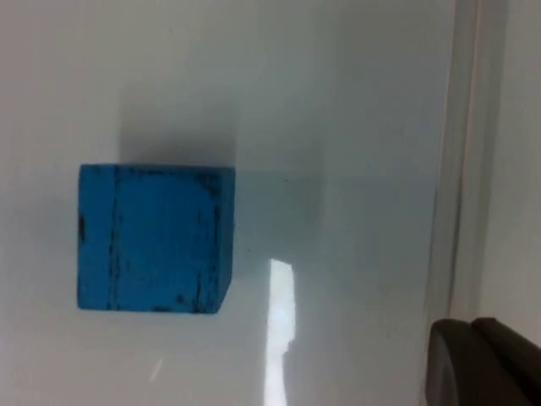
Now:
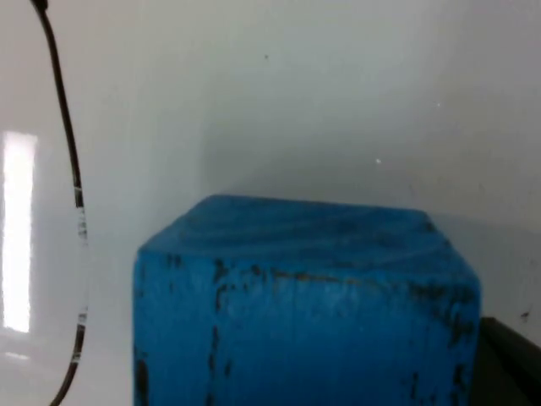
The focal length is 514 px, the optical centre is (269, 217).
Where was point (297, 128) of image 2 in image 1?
[105, 138]
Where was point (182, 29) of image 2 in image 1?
[39, 91]
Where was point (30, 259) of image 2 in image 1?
out of view
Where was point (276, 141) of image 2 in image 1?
[95, 145]
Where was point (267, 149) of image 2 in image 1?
[90, 150]
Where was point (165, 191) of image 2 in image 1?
[37, 178]
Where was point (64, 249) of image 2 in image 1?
out of view
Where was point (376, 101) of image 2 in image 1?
[143, 121]
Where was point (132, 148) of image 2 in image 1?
[17, 156]
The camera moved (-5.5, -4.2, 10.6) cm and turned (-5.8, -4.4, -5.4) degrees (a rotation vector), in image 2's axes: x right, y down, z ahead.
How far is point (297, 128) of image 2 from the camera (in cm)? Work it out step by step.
Same point in image 1: (105, 138)
Lens distortion: small
Without the rotation = (105, 138) rotated by (5.8, 4.4, 5.4) degrees = (155, 73)
Parallax in x = 155 - 297 = -142 px
Pixels from centre = 155 - 269 = -114 px
Depth = (focal length * move right - pixels from centre * move ahead) / parallax = (514 * (-5.5) - (-114) * 10.6) / (-142) = (-2827 - (-1208.4)) / (-142) = -1618.6 / (-142) = 11.4 cm
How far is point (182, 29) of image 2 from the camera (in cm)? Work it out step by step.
Same point in image 1: (39, 91)
Lens distortion: small
Without the rotation = (39, 91) rotated by (5.8, 4.4, 5.4) degrees = (94, 19)
Parallax in x = 94 - 182 = -88 px
Pixels from centre = 94 - 269 = -175 px
Depth = (focal length * move right - pixels from centre * move ahead) / parallax = (514 * (-5.5) - (-175) * 10.6) / (-88) = (-2827 - (-1855)) / (-88) = -972 / (-88) = 11.0 cm
